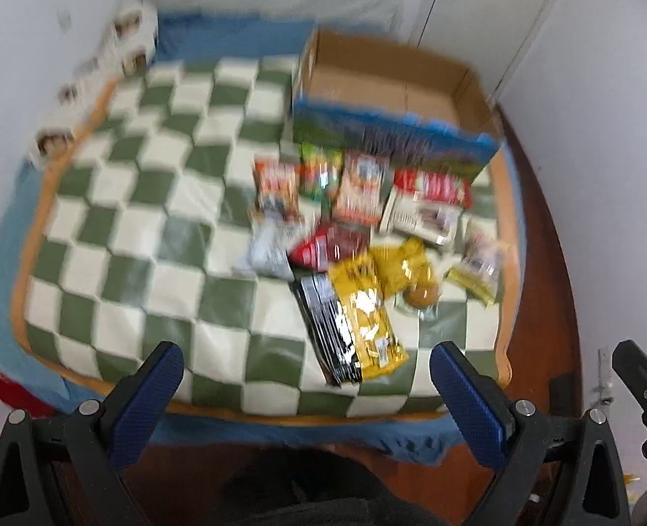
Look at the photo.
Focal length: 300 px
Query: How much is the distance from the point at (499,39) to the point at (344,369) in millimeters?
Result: Looks like 1920 mm.
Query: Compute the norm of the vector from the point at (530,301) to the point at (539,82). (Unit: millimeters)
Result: 1344 mm or so.
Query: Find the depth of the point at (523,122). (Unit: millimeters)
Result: That's 1547 mm.
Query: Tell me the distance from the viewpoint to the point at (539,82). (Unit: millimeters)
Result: Roughly 1277 mm.
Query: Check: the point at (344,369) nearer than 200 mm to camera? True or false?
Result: false
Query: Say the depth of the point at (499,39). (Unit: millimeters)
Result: 1170 mm or so.
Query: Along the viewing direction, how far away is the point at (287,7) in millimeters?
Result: Somewhere near 1074 mm.
